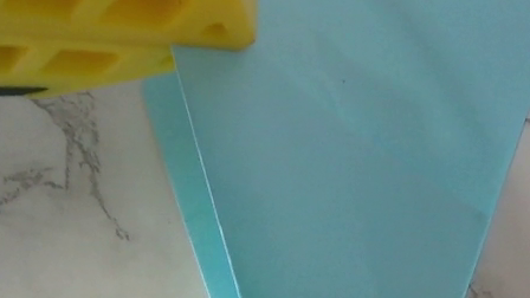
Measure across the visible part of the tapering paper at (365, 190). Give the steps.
Physical size ≈ 9.1 cm
Endpoints: (151, 118), (487, 231)
Size in the image = √((487 - 151)² + (231 - 118)²) = 354 px
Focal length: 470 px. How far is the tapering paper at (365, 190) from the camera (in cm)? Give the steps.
Depth = focal length · physical size / size in the image = 470 · 9.1 / 354 = 12.1 cm
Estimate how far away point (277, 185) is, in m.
0.11
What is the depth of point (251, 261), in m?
0.11
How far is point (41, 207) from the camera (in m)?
0.12
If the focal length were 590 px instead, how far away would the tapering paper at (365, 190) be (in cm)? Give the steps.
Depth = focal length · physical size / size in the image = 590 · 9.1 / 354 = 15.2 cm
